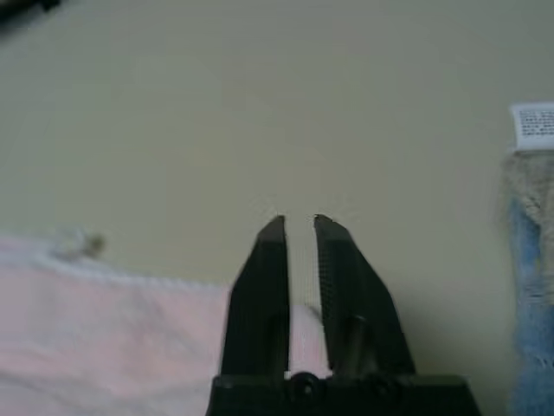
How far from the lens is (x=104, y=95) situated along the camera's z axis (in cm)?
36.8

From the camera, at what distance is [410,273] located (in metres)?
0.206

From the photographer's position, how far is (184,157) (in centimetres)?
29.2

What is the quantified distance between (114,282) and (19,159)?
0.197 m

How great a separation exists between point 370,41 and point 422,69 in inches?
2.79

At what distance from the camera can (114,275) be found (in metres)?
0.230

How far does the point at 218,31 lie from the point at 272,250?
0.392 m

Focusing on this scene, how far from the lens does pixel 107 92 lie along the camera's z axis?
372 mm

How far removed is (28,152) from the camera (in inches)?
13.03

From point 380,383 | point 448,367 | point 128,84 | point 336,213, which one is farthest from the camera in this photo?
point 128,84

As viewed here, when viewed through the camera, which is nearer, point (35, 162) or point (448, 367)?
point (448, 367)

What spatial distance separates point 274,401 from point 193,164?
244 mm

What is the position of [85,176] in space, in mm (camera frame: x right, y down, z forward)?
(-166, -28, 300)

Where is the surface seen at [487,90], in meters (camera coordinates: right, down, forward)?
(0.183, -0.099, 0.287)

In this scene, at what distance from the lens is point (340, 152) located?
0.886 feet

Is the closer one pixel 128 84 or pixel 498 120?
pixel 498 120

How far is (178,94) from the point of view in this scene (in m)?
0.350

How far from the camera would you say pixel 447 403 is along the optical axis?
0.064 m

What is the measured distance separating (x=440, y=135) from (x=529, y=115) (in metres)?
0.070

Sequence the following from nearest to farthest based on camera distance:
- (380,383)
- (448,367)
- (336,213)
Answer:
(380,383)
(448,367)
(336,213)

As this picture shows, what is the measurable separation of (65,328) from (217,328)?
0.100 m

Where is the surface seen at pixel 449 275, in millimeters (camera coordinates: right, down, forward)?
(106, 40, 202)

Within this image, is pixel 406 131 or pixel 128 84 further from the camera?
pixel 128 84
